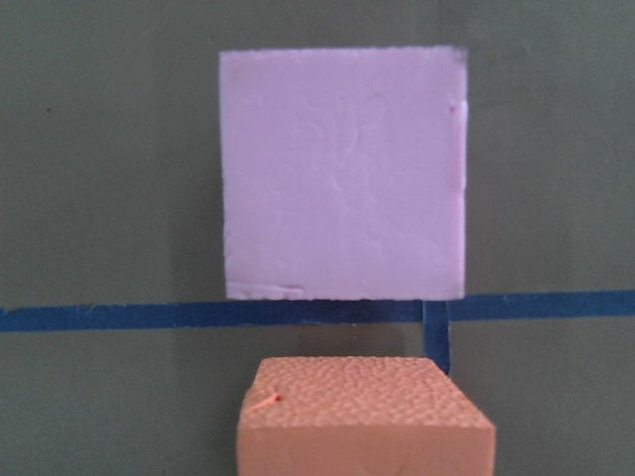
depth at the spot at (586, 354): 17.3 centimetres
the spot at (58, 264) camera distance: 17.9 centimetres
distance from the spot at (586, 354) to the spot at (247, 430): 13.5 centimetres
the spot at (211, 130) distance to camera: 17.3 centimetres
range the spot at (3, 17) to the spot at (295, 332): 16.3 centimetres
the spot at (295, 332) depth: 17.7 centimetres
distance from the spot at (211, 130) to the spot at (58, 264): 7.9 centimetres
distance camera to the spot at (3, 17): 17.3 centimetres
